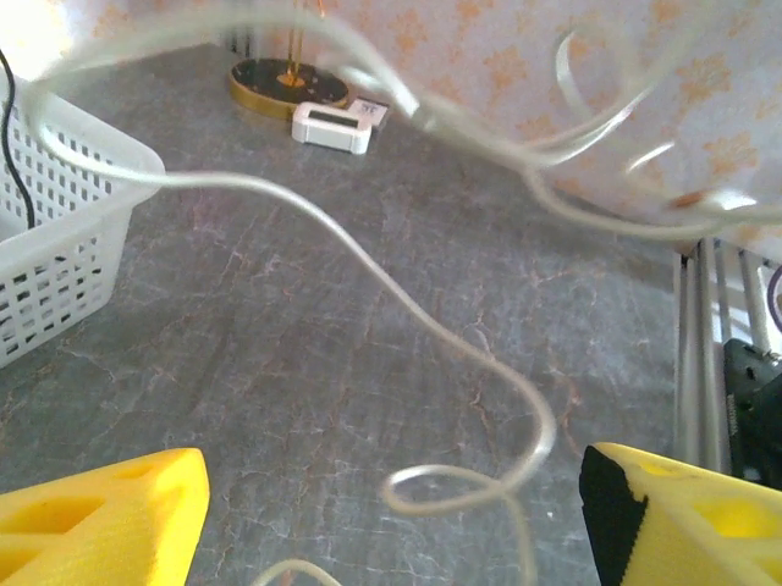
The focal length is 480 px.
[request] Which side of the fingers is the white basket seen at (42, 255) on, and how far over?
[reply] Just about 155 millimetres left.
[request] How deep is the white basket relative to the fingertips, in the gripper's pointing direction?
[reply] 126 millimetres ahead.
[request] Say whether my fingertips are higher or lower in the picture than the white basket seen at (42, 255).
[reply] The fingertips are lower in the picture.
